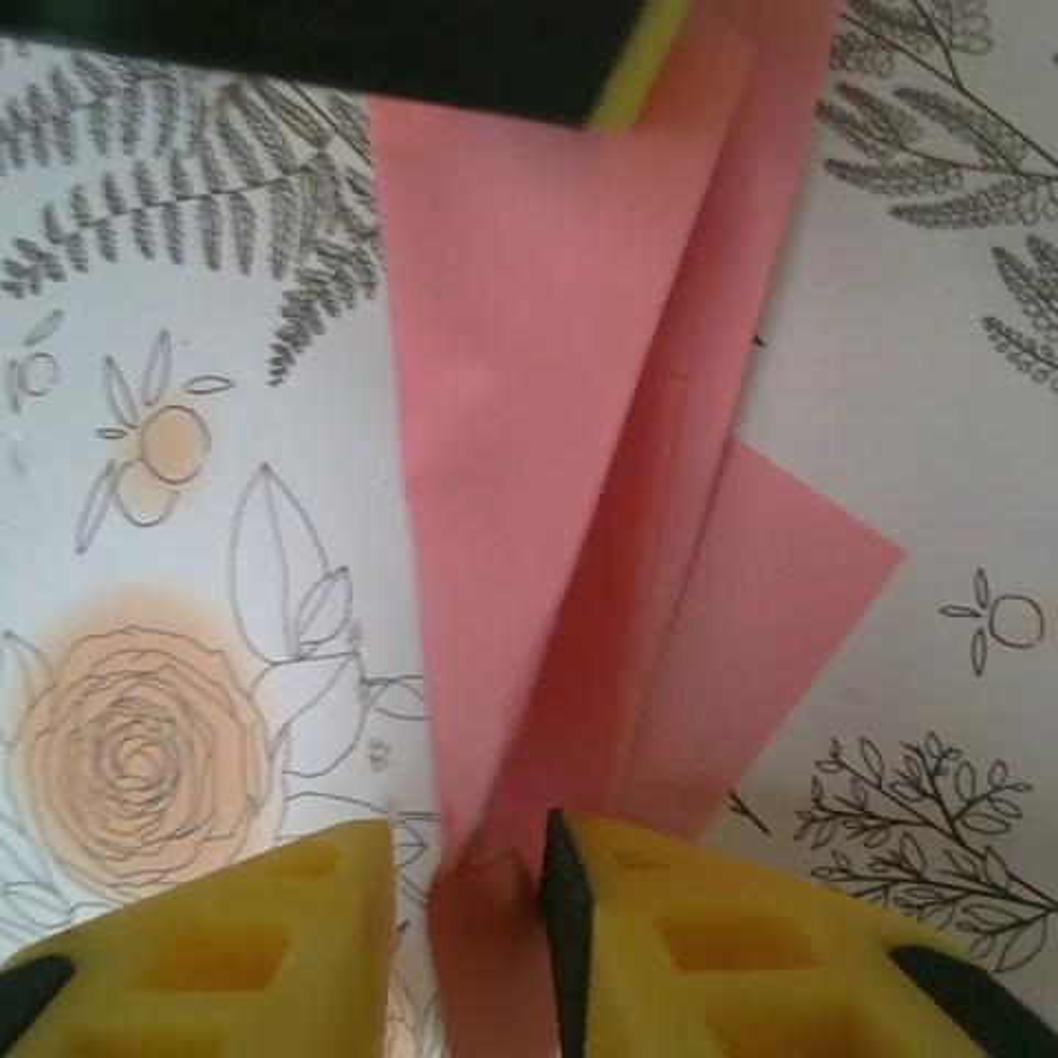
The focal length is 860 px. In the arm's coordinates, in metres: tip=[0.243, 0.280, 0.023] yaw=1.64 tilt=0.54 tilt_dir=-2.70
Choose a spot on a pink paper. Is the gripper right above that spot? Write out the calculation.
Pink paper: pixel (534, 241)
Going straight down, the gripper lands at: (488, 837)
Offset right in the picture ~ 0.008 m
Offset up in the picture ~ 0.071 m
Picture right, in the arm's axes = (cos(yaw), sin(yaw)) = (cos(1.64), sin(1.64)) = (-0.069, 0.998)
Picture up, in the arm's axes = (-sin(yaw), cos(yaw)) = (-0.998, -0.069)
Move = offset right * picture right + offset up * picture up = 0.008 * (-0.069, 0.998) + 0.071 * (-0.998, -0.069) = (-0.071, 0.003) m
New position = tip + move = (0.243, 0.280) + (-0.071, 0.003) = (0.172, 0.283) m
Length of the move = sqrt((-0.071)**2 + 0.003**2) = 0.071 m
Lined up (within 0.02 m)? 0.071 >= 0.02, so no
